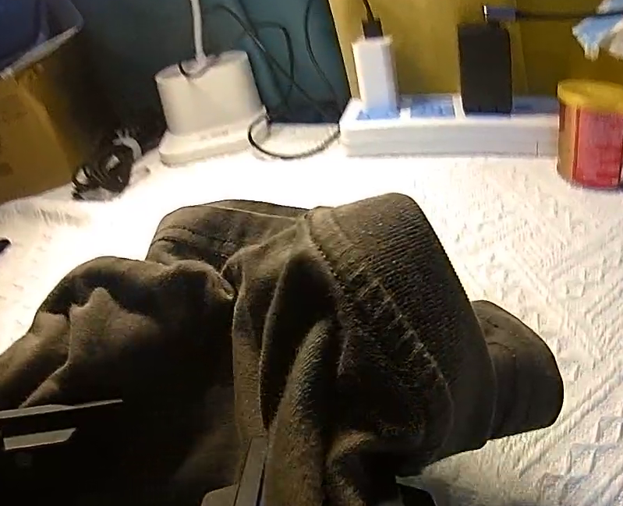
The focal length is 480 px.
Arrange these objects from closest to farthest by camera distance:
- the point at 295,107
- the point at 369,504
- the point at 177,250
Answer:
the point at 369,504
the point at 177,250
the point at 295,107

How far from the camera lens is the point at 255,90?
0.452 metres

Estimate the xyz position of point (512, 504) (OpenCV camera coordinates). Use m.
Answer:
(0.067, 0.081, 0.132)

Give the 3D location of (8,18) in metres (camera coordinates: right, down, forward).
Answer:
(-0.292, -0.242, 0.362)

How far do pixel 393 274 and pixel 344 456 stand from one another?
3.9cm

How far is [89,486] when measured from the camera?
120 millimetres

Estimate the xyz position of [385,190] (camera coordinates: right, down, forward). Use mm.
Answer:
(49, -42, 316)

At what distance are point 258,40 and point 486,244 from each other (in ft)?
0.970

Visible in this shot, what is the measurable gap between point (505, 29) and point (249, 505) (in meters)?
0.334

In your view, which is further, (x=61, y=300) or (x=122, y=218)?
(x=122, y=218)

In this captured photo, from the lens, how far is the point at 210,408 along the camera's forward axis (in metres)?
0.137

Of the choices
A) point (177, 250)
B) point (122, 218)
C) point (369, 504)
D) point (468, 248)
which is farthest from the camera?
point (122, 218)

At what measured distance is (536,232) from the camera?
0.821ft

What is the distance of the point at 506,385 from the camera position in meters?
0.109

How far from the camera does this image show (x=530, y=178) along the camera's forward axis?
30.0 centimetres

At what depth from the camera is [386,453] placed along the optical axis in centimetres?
9.3

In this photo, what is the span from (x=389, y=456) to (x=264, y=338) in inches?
1.54

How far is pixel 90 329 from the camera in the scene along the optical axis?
13.6 centimetres

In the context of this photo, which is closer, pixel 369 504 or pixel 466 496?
pixel 369 504

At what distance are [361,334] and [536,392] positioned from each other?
0.054 m

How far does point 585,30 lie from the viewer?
27.0cm

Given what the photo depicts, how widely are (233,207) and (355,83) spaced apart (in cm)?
25.3

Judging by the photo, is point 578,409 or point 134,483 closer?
point 134,483
